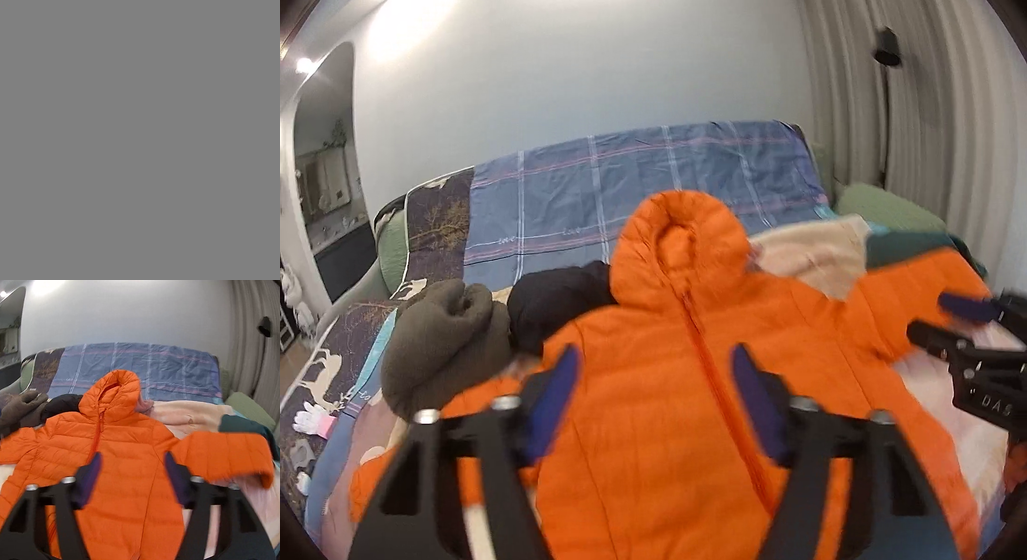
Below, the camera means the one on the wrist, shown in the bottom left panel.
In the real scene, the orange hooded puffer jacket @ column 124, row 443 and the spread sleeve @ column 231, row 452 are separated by 277 mm, point to point.
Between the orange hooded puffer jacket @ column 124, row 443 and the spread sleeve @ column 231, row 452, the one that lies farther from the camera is the orange hooded puffer jacket.
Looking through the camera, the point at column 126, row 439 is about 372 mm away.
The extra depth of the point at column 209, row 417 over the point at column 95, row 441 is 299 mm.
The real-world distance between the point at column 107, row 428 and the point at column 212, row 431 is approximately 512 mm.
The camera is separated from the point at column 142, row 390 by 993 mm.
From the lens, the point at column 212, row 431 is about 604 mm away.
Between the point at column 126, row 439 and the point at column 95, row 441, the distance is 89 mm.
